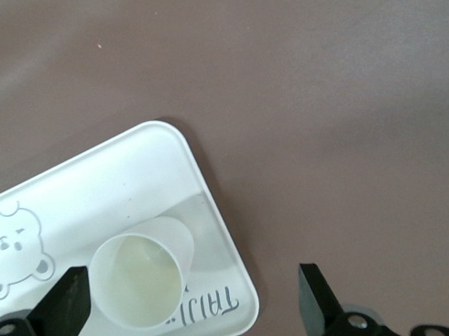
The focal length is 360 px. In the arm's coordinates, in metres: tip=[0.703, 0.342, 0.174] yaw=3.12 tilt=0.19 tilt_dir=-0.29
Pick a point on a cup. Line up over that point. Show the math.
Cup: pixel (138, 251)
Going straight down, the gripper lands at: (239, 193)
Error right in the image ≈ -0.099 m
Error up in the image ≈ -0.058 m
Image right, in the arm's axes = (cos(yaw), sin(yaw)) = (cos(3.12), sin(3.12)) = (-1.000, 0.022)
Image up, in the arm's axes = (-sin(yaw), cos(yaw)) = (-0.022, -1.000)
Move = error right * image right + error up * image up = -0.099 * (-1.000, 0.022) + (-0.058) * (-0.022, -1.000) = (0.100, 0.056) m
Goal = tip + move = (0.703, 0.342) + (0.100, 0.056) = (0.803, 0.398) m
Distance to move = sqrt(0.100^2 + 0.056^2) = 0.115 m
Lined up before the move (within 0.02 m)? 0.115 >= 0.02, so no
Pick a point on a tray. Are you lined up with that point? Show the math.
Tray: pixel (2, 253)
Going straight down, the gripper lands at: (239, 193)
Error right in the image ≈ -0.258 m
Error up in the image ≈ -0.073 m
Image right, in the arm's axes = (cos(yaw), sin(yaw)) = (cos(3.12), sin(3.12)) = (-1.000, 0.022)
Image up, in the arm's axes = (-sin(yaw), cos(yaw)) = (-0.022, -1.000)
Move = error right * image right + error up * image up = -0.258 * (-1.000, 0.022) + (-0.073) * (-0.022, -1.000) = (0.260, 0.067) m
Goal = tip + move = (0.703, 0.342) + (0.260, 0.067) = (0.963, 0.409) m
Distance to move = sqrt(0.260^2 + 0.067^2) = 0.268 m
Lined up (within 0.02 m)? 0.268 >= 0.02, so no
